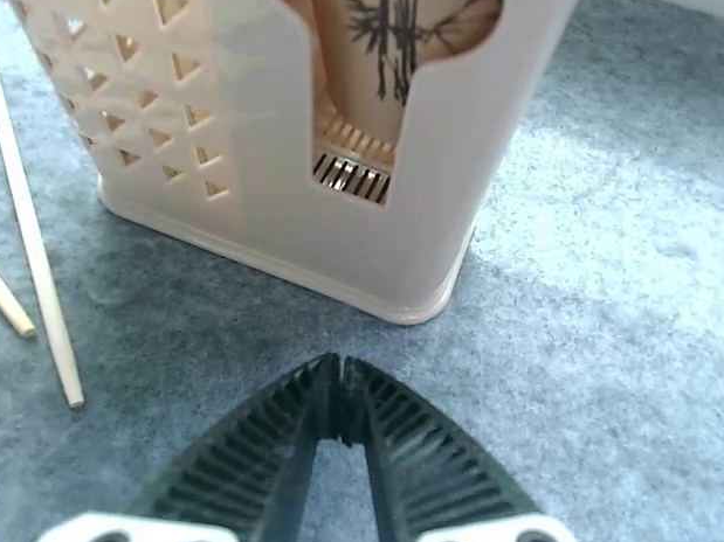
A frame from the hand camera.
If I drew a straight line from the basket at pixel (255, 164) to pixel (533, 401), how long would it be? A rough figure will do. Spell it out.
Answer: twelve centimetres
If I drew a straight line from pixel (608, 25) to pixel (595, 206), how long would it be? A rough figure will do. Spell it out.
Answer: fifteen centimetres
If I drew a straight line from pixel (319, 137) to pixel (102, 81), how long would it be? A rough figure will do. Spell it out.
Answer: seven centimetres
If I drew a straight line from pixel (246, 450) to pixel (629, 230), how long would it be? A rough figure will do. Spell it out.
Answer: nineteen centimetres
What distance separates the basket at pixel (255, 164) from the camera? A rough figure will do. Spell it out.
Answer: fifteen centimetres
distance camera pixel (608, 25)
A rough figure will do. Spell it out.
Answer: thirty-one centimetres
